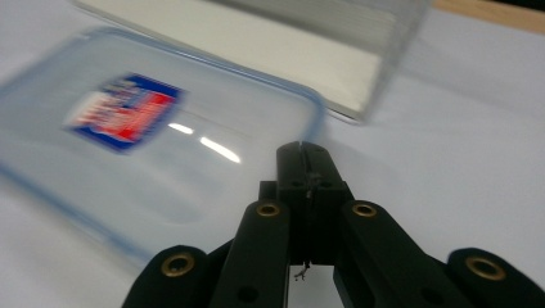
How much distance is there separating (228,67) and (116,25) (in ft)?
0.54

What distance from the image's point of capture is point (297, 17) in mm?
302

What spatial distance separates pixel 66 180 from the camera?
207 millimetres

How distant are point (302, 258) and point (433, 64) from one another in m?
0.27

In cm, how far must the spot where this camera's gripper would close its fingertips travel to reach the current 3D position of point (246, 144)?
11.4

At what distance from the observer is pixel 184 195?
0.20 meters

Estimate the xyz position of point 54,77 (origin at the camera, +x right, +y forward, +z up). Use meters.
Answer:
(-0.217, 0.277, 0.076)

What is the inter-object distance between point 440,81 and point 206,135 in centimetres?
21.6

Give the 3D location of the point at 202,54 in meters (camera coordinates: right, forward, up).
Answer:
(-0.070, 0.279, 0.099)

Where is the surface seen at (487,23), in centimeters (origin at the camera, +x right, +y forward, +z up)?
(24.0, 30.8, 14.5)

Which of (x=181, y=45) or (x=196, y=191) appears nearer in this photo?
(x=196, y=191)

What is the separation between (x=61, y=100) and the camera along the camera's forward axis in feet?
0.84

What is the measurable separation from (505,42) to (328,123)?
222 millimetres

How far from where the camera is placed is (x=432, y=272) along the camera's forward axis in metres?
0.05

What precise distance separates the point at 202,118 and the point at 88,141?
0.10 meters

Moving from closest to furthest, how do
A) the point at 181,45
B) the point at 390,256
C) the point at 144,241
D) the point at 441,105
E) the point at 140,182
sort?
the point at 390,256, the point at 144,241, the point at 140,182, the point at 441,105, the point at 181,45

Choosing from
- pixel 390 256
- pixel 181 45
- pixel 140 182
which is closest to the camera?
pixel 390 256

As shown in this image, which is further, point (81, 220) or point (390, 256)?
point (81, 220)

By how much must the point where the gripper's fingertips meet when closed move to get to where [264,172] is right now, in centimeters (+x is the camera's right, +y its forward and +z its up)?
(-1.5, 9.4, -0.7)

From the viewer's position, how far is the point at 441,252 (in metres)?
0.17

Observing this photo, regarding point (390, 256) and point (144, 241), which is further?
point (144, 241)

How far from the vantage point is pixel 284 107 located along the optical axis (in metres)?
0.24

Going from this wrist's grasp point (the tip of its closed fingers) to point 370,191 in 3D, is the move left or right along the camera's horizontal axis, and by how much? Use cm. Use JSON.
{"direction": "right", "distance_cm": 6.0}

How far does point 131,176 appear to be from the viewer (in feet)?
0.68

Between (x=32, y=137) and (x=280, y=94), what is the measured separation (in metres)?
0.21

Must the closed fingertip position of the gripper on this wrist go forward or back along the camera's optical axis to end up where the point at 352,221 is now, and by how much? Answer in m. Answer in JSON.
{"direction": "back", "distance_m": 0.044}

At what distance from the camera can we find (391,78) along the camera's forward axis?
0.845ft
